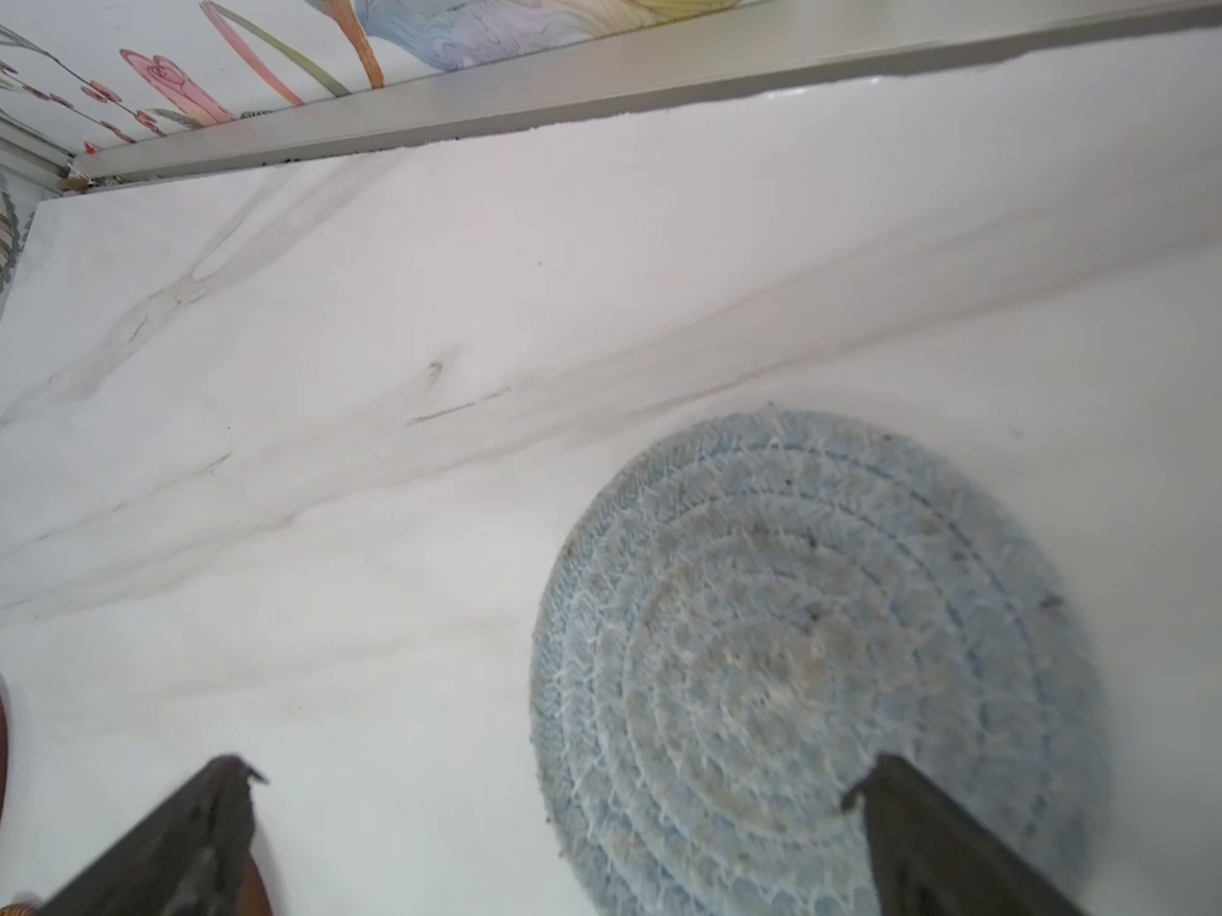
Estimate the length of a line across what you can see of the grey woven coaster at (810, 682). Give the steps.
True span ≈ 11.2 cm
Edge pixels: (586, 892), (1026, 533)
Span in the image = sqrt((1026 - 586)^2 + (892 - 533)^2) = 568 px
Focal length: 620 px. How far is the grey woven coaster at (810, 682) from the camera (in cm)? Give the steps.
Depth = focal length * true span / span in the image = 620 * 11.2 / 568 = 12.2 cm
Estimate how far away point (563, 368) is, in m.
0.17
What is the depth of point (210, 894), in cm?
8.5
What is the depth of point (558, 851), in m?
0.14
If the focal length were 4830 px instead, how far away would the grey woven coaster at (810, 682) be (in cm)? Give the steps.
Depth = focal length * true span / span in the image = 4830 * 11.2 / 568 = 95.2 cm
